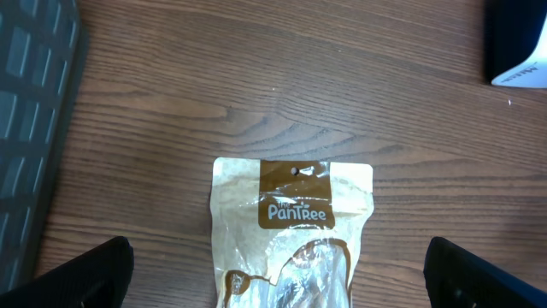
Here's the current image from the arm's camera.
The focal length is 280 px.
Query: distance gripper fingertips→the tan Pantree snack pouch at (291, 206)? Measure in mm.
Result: About 158 mm straight-line.
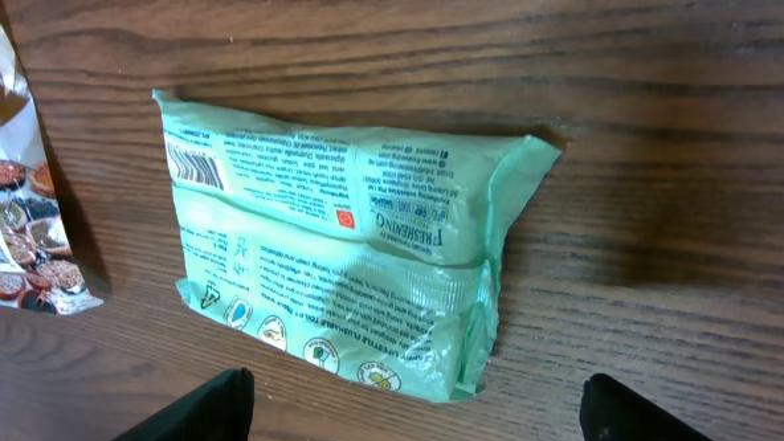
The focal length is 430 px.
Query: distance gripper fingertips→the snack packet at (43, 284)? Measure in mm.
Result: About 214 mm straight-line.
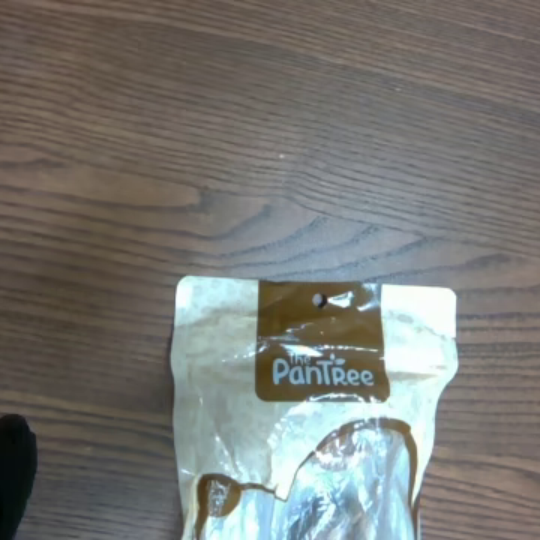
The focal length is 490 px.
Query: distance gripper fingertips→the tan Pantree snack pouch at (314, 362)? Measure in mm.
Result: About 158 mm straight-line.
